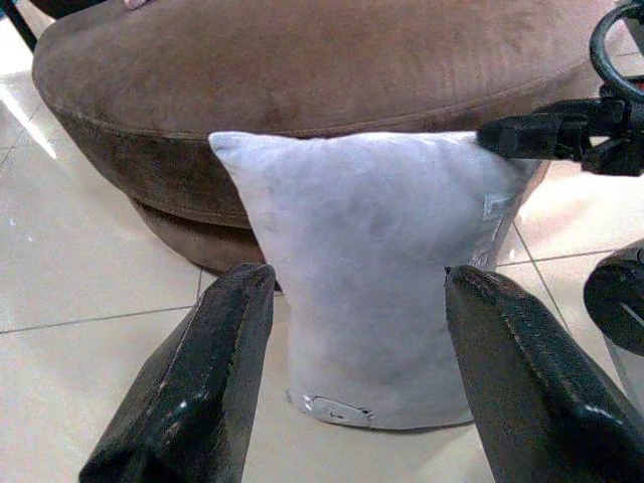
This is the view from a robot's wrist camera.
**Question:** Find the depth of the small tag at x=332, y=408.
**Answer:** around 48.5 cm

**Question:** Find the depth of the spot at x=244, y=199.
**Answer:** around 36.2 cm

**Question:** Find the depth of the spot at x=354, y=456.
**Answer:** around 51.9 cm

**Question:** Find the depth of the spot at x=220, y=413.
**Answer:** around 6.1 cm

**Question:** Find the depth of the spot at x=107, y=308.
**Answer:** around 69.4 cm

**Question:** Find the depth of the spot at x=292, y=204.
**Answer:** around 32.9 cm

